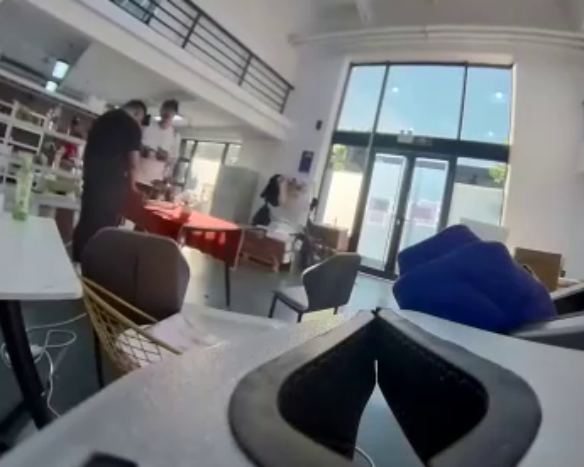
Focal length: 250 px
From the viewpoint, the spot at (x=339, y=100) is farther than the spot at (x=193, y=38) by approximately 1.37 metres.
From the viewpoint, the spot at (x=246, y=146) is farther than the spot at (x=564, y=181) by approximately 3.94 metres.
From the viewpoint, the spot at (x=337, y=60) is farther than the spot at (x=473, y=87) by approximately 1.54 metres.
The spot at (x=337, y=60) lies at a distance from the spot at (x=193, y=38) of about 3.10 metres.
